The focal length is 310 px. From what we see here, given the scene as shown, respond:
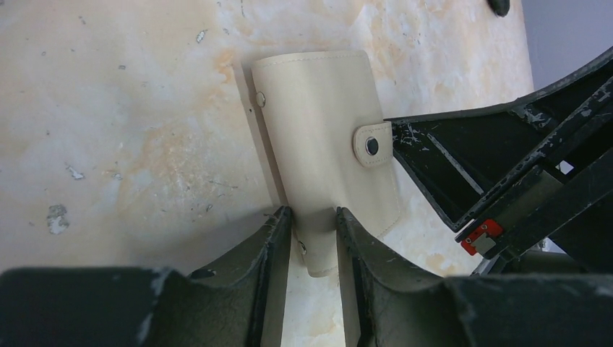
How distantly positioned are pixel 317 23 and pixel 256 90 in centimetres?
6.5

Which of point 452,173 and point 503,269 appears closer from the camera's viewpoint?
point 452,173

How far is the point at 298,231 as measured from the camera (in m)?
0.156

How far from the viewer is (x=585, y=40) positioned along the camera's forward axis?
473 mm

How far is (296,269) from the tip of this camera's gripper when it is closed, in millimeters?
31

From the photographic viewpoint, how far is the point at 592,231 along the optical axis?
0.399ft

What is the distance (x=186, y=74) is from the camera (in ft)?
0.413

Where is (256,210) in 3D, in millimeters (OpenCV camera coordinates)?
(-25, 17, 144)

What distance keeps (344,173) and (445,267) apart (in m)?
0.159

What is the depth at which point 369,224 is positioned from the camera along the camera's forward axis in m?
0.178

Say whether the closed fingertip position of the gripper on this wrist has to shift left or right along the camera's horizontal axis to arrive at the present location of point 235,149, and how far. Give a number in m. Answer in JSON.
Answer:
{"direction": "left", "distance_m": 0.034}

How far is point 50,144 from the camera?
0.316ft

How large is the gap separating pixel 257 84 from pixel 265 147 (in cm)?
2.9

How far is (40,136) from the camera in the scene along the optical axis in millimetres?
95

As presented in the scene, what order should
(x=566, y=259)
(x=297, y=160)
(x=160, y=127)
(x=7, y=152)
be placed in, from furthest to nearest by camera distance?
(x=566, y=259) > (x=297, y=160) > (x=160, y=127) > (x=7, y=152)

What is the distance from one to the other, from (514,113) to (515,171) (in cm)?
2.8

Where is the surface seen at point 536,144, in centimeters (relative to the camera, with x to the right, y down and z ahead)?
(10.2, -1.3, 14.0)

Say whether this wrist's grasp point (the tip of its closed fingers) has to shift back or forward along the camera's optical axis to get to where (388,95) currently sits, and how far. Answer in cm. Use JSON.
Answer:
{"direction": "forward", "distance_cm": 7.0}

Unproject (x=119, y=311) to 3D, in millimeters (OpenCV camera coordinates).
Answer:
(-20, 14, 31)

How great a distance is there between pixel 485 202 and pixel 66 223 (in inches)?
6.50

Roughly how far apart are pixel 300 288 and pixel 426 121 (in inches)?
4.44

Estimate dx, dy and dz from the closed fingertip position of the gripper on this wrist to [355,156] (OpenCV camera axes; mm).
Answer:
(23, -28, 17)

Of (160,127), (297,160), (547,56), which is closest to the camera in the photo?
(160,127)

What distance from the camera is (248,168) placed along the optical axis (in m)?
0.142

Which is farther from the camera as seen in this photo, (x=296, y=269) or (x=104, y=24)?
(x=296, y=269)

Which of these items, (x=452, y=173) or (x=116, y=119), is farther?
(x=452, y=173)

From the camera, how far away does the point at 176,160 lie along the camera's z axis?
121mm
